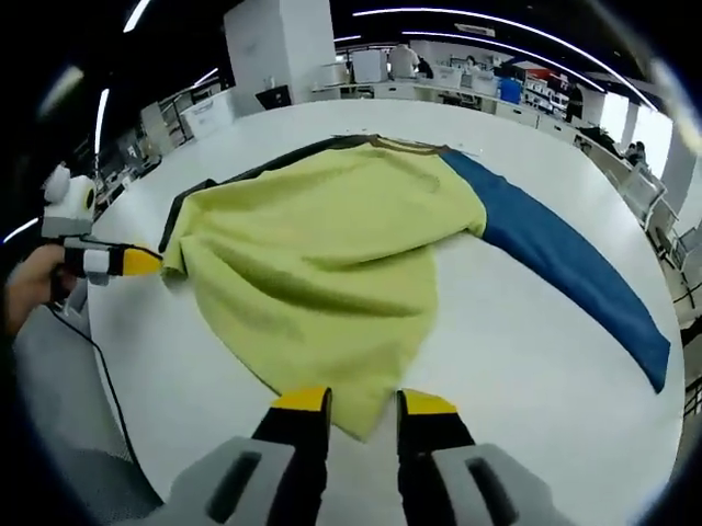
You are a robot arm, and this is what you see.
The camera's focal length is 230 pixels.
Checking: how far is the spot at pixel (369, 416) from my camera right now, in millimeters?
110 mm
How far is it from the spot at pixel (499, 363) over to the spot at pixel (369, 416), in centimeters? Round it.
9 cm
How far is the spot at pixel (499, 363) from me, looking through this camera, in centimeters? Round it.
12 cm
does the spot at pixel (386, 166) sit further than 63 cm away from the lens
no
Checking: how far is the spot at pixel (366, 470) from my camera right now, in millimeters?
92 mm
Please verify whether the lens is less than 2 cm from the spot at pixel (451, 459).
no
